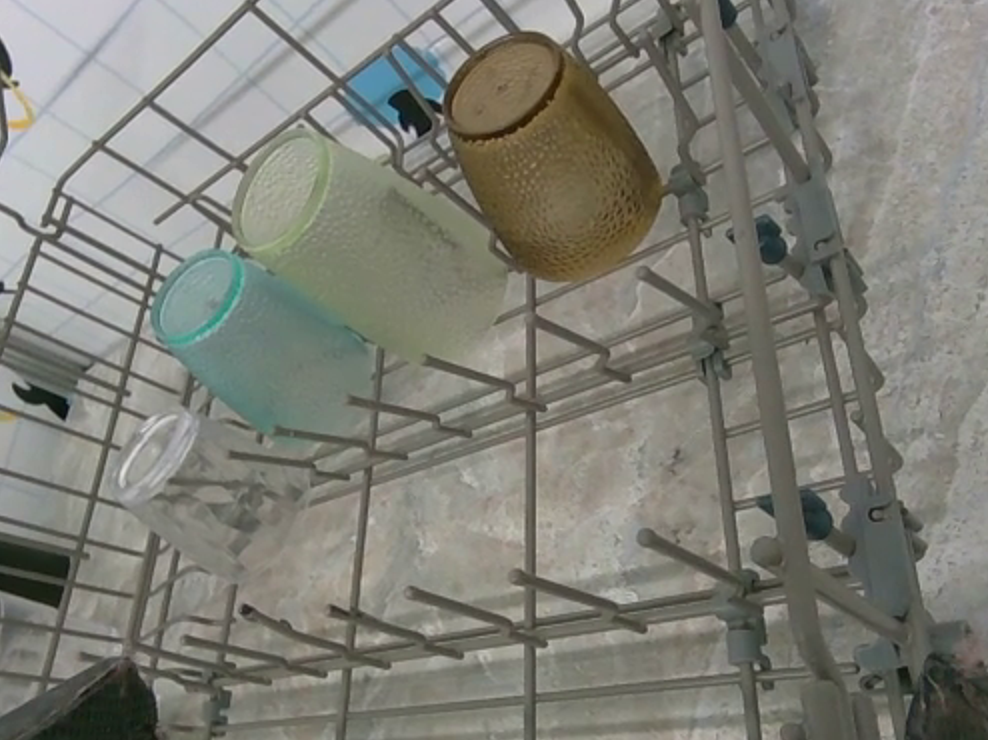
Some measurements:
need width of the amber tumbler at <559, 171>
Roughly is fine. Use a full sentence. -> The true width of the amber tumbler at <559, 171> is 6cm.
Guess the length of the amber tumbler at <559, 171>. Roughly is fine. Use a full sentence. -> A ruler laid along the amber tumbler at <559, 171> would read about 10cm.
Q: distance between the teal tumbler at <271, 353> and the dish rack at <359, 711>? Roughly is fine. Use a full sentence. -> The real-world distance between the teal tumbler at <271, 353> and the dish rack at <359, 711> is approximately 19cm.
how far away is the dish rack from the camera in this shot
Roughly is fine. Use a full sentence. -> By my estimate, the dish rack is 40cm from the camera.
